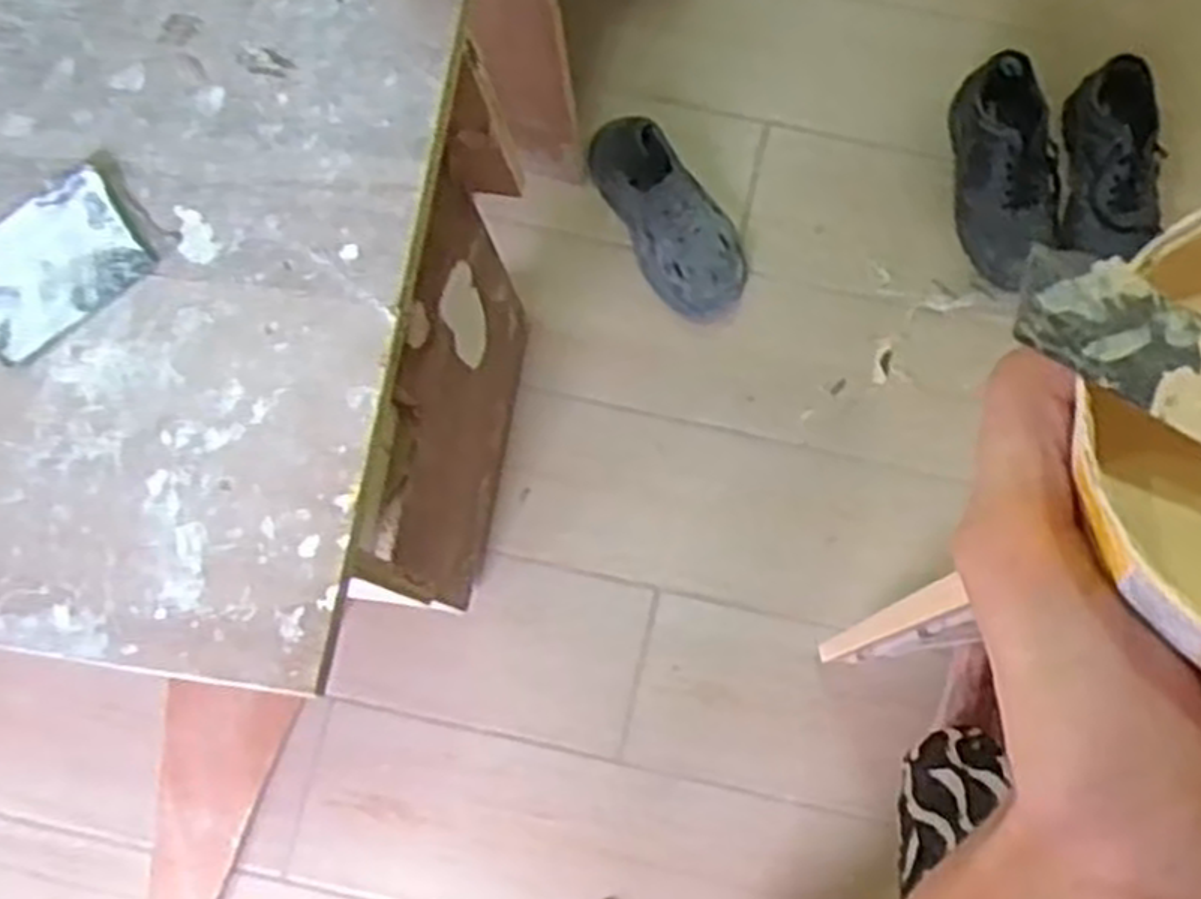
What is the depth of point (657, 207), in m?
1.335
